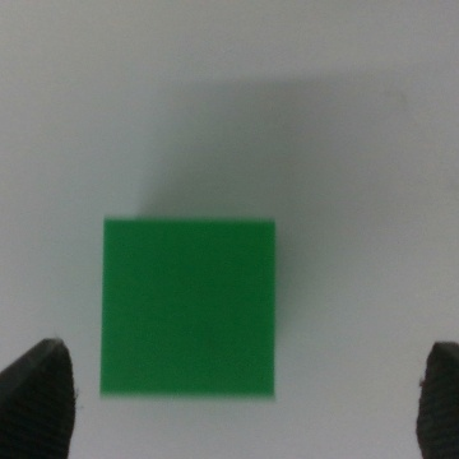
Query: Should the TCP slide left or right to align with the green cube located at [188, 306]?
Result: left
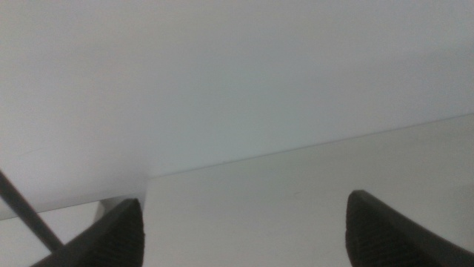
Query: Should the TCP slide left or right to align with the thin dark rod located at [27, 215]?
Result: left
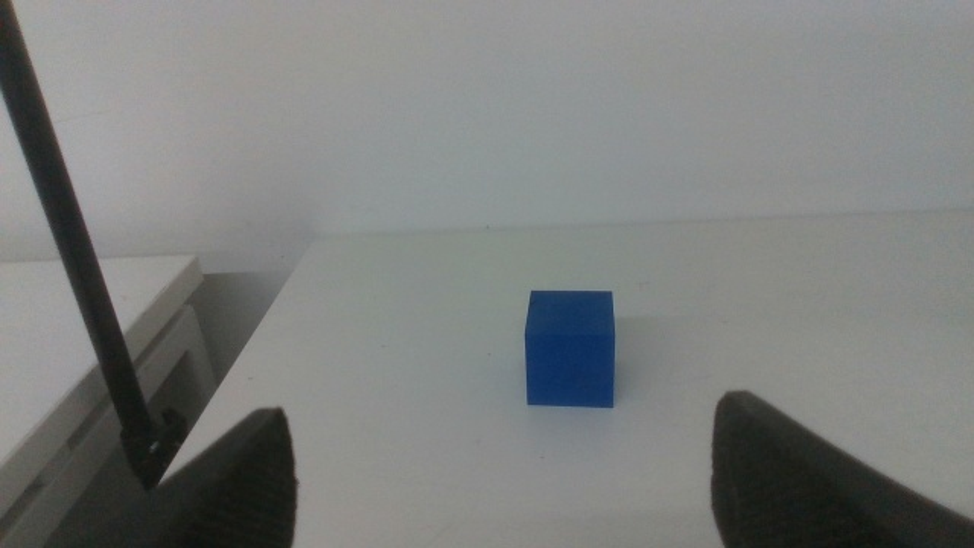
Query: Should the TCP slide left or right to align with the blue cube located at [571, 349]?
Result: right
